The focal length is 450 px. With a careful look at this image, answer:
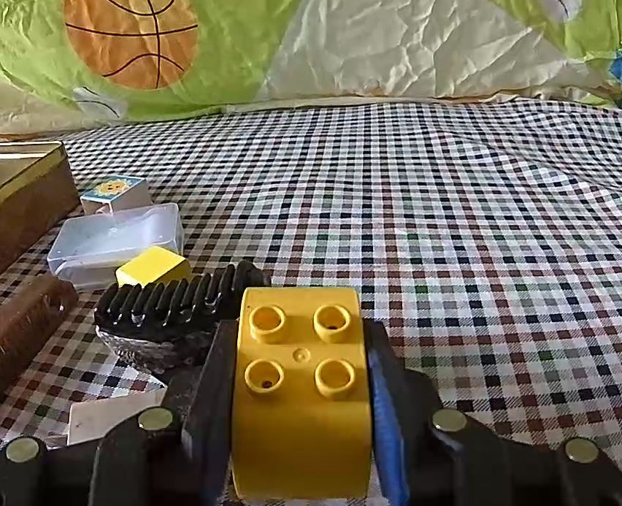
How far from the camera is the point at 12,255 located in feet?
0.868

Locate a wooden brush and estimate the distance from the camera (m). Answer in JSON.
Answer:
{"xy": [8, 347], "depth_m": 0.174}

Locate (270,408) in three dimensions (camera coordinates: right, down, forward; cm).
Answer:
(-0.9, 3.5, 9.6)

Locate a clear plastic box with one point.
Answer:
(118, 238)

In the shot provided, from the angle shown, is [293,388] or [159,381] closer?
[293,388]

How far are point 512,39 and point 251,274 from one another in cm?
43.1

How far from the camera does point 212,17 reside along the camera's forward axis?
1.342 feet

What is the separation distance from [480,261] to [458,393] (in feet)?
0.308

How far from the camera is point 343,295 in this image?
119 mm

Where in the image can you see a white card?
(106, 416)

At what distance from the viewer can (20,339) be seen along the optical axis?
0.182 meters

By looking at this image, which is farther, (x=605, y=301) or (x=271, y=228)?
(x=271, y=228)

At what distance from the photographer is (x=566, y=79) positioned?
1.446 feet

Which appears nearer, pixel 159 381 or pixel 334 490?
pixel 334 490

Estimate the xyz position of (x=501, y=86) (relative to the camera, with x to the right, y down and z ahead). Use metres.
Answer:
(0.218, -0.185, 0.453)

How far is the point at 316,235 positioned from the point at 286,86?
0.255m

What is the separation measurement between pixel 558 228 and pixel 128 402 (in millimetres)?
260

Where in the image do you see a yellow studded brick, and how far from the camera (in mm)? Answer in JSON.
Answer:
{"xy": [300, 394], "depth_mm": 97}

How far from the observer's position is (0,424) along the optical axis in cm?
15.5

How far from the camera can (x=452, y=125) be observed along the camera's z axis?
0.414 m

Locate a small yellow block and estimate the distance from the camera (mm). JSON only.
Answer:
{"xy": [150, 266], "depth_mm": 205}

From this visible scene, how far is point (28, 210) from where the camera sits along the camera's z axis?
10.95 inches

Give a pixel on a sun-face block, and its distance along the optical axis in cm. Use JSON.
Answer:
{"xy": [114, 194], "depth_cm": 27.2}
